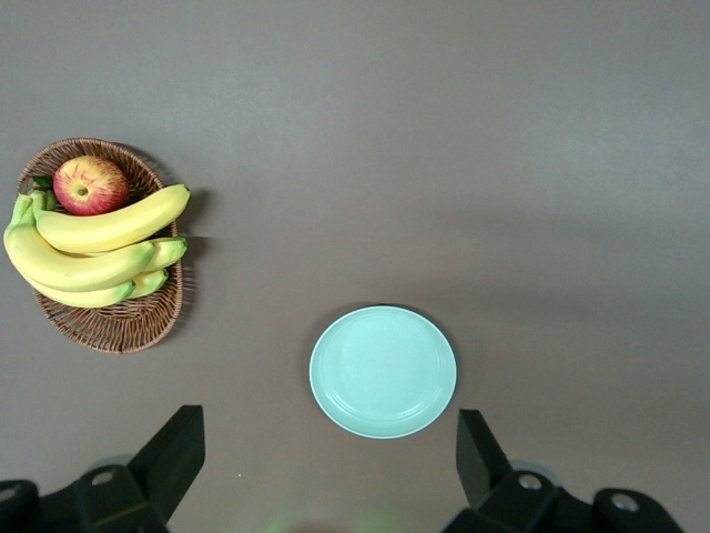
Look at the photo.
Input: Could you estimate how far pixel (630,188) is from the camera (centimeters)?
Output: 53.3
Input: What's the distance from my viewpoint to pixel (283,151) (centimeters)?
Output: 53.9
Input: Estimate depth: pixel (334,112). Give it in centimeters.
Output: 52.5
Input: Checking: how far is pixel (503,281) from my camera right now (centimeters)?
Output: 56.9
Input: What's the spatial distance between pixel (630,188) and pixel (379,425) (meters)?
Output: 0.457
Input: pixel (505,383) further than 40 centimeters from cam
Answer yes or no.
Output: Yes
